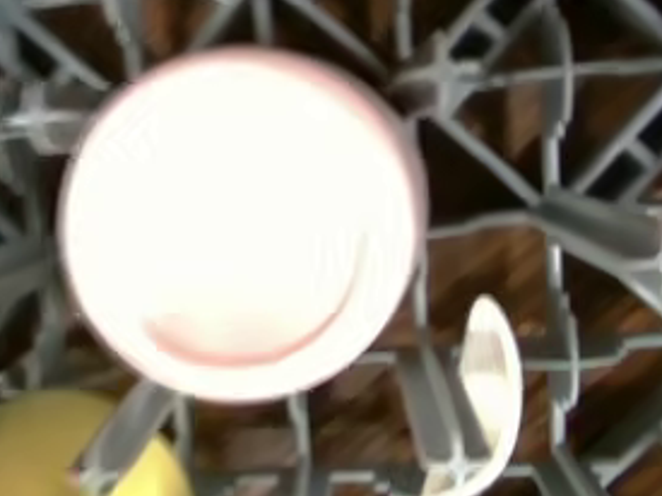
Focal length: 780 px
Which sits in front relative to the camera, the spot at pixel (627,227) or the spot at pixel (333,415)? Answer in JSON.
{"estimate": "spot at pixel (627,227)"}
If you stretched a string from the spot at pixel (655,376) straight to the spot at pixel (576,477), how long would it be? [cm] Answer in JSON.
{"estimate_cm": 4.2}
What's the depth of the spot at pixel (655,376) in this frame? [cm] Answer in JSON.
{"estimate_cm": 23.8}
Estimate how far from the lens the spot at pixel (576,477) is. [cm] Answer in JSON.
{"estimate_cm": 21.8}
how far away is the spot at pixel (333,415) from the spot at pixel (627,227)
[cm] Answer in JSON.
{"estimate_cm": 11.6}
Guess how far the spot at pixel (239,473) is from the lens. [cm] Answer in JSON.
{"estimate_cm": 24.5}
